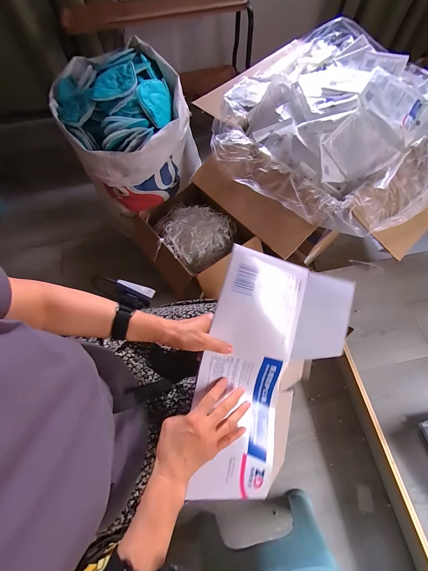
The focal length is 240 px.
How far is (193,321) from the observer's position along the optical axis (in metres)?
0.438

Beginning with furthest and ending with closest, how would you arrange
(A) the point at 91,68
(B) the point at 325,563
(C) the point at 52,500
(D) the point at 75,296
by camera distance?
(A) the point at 91,68, (B) the point at 325,563, (D) the point at 75,296, (C) the point at 52,500

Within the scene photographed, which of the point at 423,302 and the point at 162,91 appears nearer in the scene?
the point at 162,91

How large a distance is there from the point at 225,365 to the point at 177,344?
101 millimetres

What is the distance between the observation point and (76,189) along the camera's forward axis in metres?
1.275

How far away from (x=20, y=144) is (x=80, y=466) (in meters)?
1.681

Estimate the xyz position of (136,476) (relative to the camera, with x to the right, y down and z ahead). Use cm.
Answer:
(-12.9, 31.6, 40.1)

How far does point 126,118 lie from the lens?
23.45 inches

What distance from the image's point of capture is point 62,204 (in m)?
1.261

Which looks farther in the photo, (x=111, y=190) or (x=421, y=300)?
(x=421, y=300)

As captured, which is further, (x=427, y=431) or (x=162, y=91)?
(x=427, y=431)

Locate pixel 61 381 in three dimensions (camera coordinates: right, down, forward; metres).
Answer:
(-0.152, 0.095, 0.241)

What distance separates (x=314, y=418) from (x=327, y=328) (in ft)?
1.972

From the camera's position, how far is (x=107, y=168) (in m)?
0.656

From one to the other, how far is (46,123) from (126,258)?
823 millimetres

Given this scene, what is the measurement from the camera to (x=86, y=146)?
0.623m

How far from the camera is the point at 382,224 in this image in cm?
61.0

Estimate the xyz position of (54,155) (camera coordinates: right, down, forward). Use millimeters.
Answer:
(-868, -704, 1320)

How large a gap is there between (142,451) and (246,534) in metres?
0.648

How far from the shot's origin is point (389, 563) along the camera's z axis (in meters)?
0.724

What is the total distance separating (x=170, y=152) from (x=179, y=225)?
0.717 feet

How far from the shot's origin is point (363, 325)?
89.8cm

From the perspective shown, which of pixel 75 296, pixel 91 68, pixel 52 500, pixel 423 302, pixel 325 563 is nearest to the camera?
pixel 52 500
